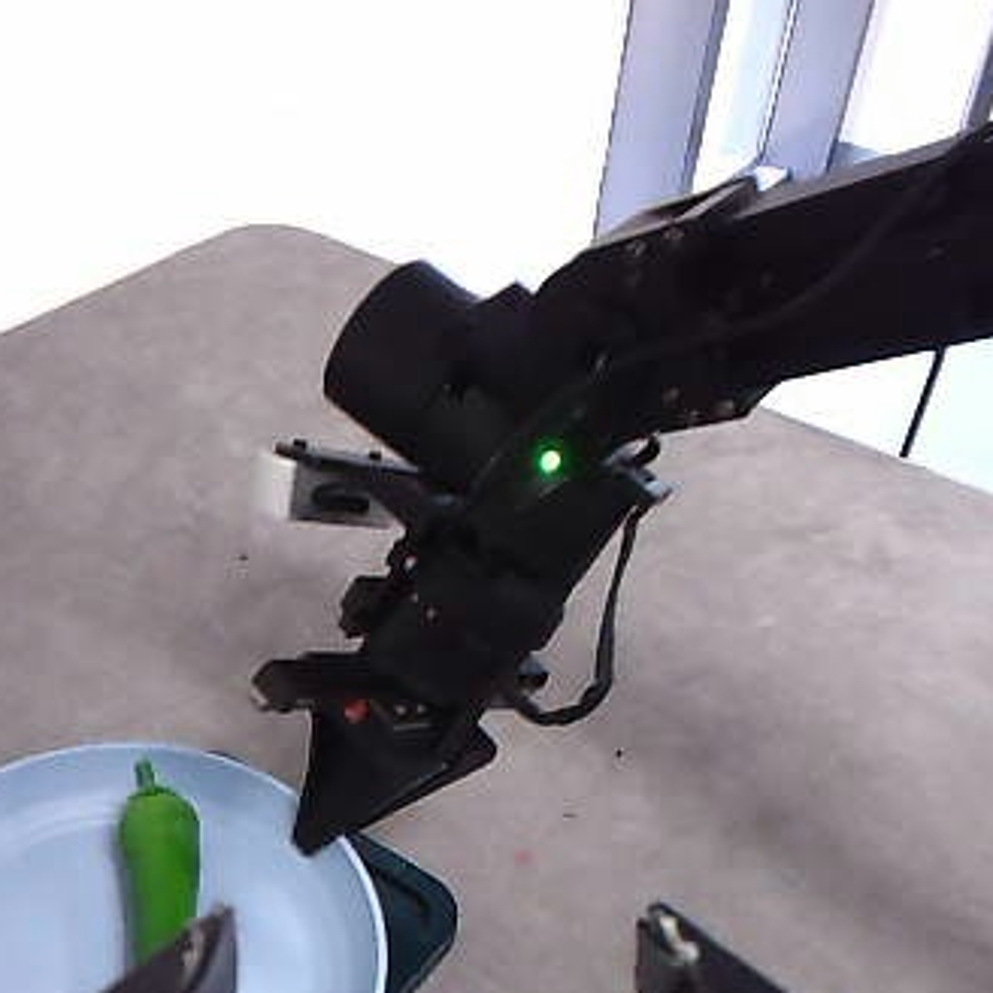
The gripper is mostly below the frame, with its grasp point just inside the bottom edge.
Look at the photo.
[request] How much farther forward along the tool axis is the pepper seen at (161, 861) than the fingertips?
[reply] Approx. 383 mm.
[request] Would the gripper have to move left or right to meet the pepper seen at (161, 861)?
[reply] Left.
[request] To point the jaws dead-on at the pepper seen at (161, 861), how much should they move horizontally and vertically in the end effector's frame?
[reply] Left 113 mm and down 194 mm.
